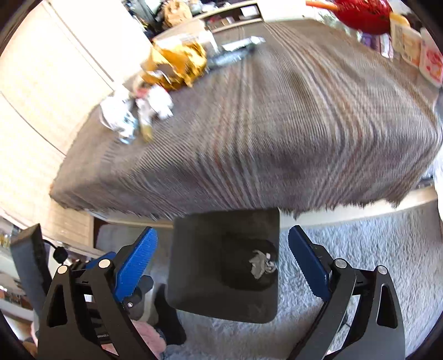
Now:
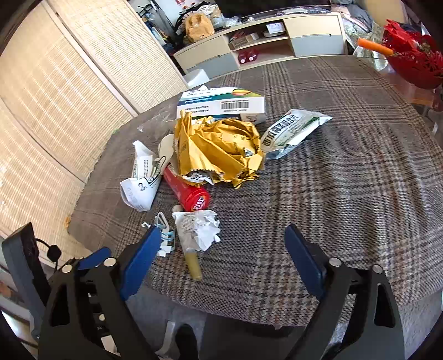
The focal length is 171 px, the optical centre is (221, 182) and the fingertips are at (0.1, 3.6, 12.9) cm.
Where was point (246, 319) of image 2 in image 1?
[188, 153]
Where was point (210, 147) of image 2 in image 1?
[168, 53]
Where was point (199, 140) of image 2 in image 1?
[161, 50]
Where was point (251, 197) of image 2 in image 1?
[198, 86]
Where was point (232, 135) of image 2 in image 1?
[183, 47]
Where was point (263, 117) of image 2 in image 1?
[211, 44]
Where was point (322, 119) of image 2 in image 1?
[256, 40]
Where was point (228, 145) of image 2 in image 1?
[180, 52]
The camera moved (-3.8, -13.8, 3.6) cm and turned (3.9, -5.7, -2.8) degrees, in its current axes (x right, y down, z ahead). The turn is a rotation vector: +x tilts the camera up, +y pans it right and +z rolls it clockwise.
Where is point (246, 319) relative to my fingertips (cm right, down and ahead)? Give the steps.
In image 1: (188, 153)
Lens distortion: too large to triangulate
Depth by eye: about 11.9 cm
Right of the camera: about 2.4 cm
Down from the camera: about 12.7 cm
Offset = (right, down, depth) - fingertips = (2.4, 12.7, 11.9) - (0.1, 3.6, 12.9) = (2.3, 9.1, -1.0) cm
Between the fingers? no
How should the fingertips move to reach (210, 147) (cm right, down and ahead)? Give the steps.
In image 1: (168, 53)
Lens distortion: too large to triangulate
Depth by eye: about 15.8 cm
Right of the camera = (x - centre x) * depth / focal length = (210 - 221) * 15.8 / 171 = -1.0 cm
Down from the camera = (y - centre y) * depth / focal length = (147 - 182) * 15.8 / 171 = -3.2 cm
Offset = (right, down, depth) - fingertips = (-1.0, -3.2, 15.8) - (0.1, 3.6, 12.9) = (-1.1, -6.8, 2.9) cm
Between the fingers? no
